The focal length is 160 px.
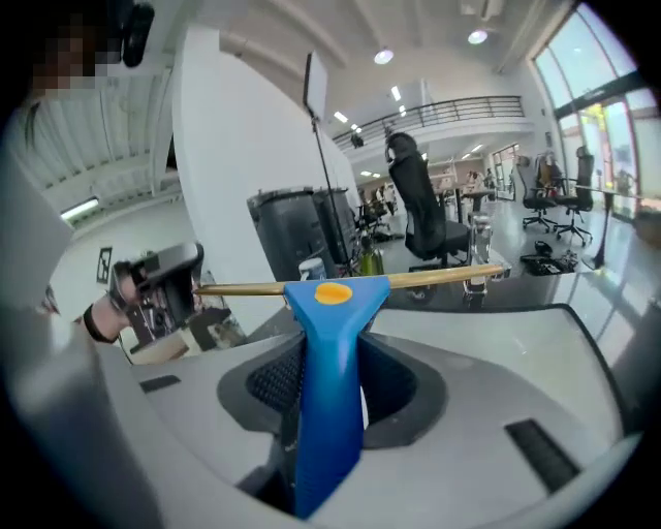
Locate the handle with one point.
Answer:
(328, 383)

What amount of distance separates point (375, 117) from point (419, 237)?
6.050 meters

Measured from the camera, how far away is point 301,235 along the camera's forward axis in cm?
121.6

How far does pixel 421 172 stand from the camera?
0.725 meters

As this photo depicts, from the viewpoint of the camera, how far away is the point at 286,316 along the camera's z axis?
41.1 centimetres

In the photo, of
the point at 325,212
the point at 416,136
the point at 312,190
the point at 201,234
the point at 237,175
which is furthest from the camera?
the point at 416,136

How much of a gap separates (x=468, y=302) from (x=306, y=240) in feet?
3.711

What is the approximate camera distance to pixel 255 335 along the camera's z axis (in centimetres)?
35.7

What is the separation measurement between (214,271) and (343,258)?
54.16 inches

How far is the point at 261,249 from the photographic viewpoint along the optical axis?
789mm

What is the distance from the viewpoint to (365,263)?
384 millimetres

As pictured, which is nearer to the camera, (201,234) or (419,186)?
(201,234)

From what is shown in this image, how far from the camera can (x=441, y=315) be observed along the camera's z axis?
0.909 feet

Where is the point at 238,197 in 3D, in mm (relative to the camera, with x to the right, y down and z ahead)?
(-462, -304, 670)

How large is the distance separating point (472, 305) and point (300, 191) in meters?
1.212

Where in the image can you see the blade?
(444, 276)

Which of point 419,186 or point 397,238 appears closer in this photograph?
point 419,186

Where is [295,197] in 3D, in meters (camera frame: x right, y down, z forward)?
(-0.288, -0.492, 1.174)

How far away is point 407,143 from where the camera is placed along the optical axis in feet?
2.409
